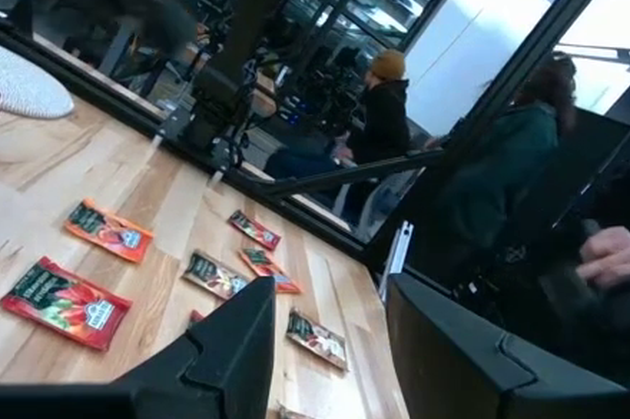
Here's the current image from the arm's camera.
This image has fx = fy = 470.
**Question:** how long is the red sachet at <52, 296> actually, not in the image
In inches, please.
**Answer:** 2.9 in

